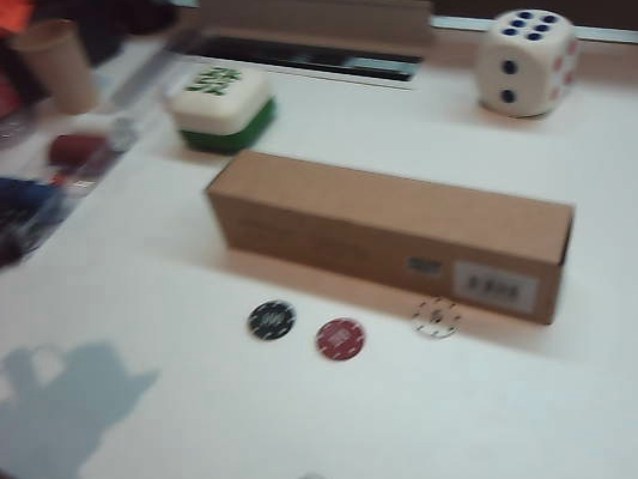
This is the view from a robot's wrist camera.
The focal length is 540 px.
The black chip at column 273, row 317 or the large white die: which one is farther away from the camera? the large white die
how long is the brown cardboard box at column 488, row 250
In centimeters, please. 29 centimeters
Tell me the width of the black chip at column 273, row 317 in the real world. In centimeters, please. 4 centimeters
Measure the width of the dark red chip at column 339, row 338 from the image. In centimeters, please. 4 centimeters
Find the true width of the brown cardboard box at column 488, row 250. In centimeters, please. 9 centimeters
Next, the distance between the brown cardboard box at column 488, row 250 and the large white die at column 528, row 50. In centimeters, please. 27 centimeters
